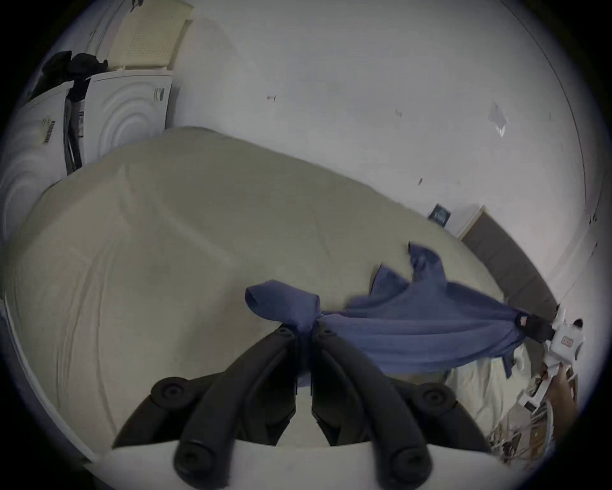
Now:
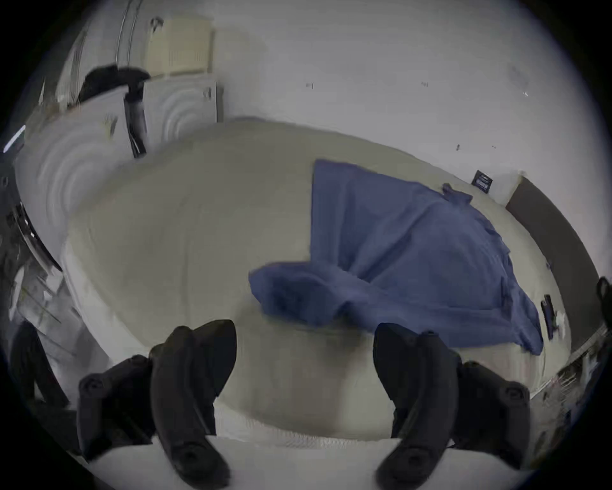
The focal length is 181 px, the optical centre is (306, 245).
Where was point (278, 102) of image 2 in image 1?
[233, 114]
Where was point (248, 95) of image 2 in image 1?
[203, 102]
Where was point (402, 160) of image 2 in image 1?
[358, 201]
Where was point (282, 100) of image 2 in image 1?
[237, 112]
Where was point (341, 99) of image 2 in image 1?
[301, 117]
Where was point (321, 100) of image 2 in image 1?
[279, 116]
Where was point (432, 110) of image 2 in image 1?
[398, 139]
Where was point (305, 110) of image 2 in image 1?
[261, 126]
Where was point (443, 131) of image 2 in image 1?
[406, 161]
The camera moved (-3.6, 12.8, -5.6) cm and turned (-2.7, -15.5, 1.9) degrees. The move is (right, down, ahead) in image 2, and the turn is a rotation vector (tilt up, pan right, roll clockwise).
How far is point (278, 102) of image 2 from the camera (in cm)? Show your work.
Same point in image 1: (233, 114)
Lens distortion: too large to triangulate
Estimated depth ≈ 88.7 cm
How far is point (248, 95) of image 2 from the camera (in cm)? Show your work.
Same point in image 1: (203, 102)
Lens distortion: too large to triangulate
Estimated depth ≈ 87.7 cm
